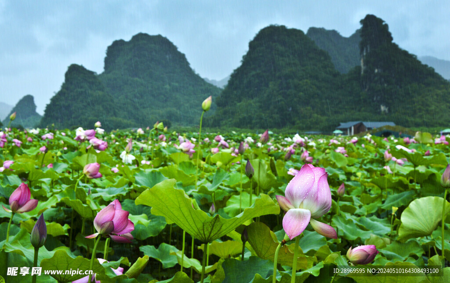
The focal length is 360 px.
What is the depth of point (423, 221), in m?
1.157
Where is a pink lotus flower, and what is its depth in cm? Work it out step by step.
Position in the image: (306, 202)
Edges: (299, 234), (311, 165)
Span in pixels = √((311 - 299)² + (234 - 165)²) = 70 px
True span ≈ 20.3 cm
Distance = focal length · true span / span in pixels = 360 · 20.3 / 70 = 104.4 cm
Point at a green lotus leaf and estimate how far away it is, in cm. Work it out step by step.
Position in the image: (198, 218)
Edges: (135, 202), (278, 212)
Span in pixels = √((278 - 135)² + (212 - 202)²) = 143 px
True span ≈ 42.5 cm
Distance = focal length · true span / span in pixels = 360 · 42.5 / 143 = 107.0 cm
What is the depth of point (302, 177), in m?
1.037
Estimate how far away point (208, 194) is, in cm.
121.9
